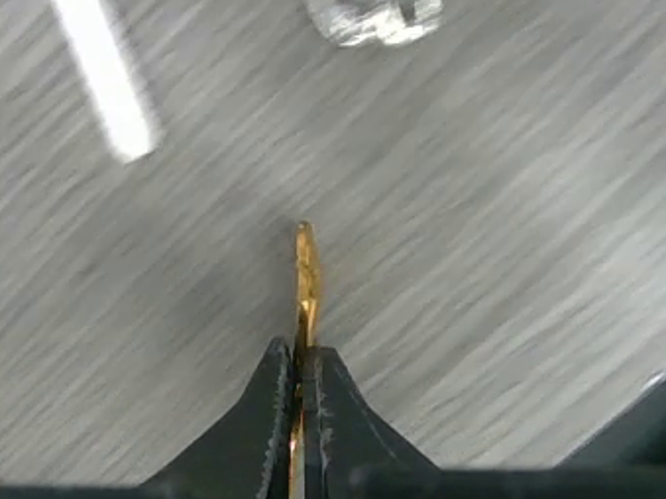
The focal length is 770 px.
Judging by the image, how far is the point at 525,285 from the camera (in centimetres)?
15.1

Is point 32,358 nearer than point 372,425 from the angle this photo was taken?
No

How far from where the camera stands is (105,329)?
158 millimetres

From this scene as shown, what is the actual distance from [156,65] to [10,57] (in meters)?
0.029

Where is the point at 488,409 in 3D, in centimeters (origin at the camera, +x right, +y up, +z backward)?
(3.1, -3.2, -15.5)

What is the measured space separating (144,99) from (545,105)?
7.7 cm

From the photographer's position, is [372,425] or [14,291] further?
[14,291]

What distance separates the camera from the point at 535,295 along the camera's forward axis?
0.496 feet

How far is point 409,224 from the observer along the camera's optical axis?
0.494 ft

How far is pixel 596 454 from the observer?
0.156m

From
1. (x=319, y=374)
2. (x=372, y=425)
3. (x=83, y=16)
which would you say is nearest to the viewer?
(x=372, y=425)

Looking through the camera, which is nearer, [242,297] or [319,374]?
[319,374]

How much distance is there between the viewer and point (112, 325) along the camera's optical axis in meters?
0.158

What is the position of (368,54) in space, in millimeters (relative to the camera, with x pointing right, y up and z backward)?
(7, 37, -146)

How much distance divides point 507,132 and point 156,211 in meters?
0.070

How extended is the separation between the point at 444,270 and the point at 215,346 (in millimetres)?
49

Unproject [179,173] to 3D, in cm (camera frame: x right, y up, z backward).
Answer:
(-3.0, 1.5, -15.2)

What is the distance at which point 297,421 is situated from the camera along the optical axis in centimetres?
11.0

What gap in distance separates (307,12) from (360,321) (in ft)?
0.198

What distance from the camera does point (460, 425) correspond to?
15.6 centimetres

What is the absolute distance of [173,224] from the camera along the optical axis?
0.154 m

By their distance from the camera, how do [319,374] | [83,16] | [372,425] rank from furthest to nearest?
[83,16] > [319,374] > [372,425]

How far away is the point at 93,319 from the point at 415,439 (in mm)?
71
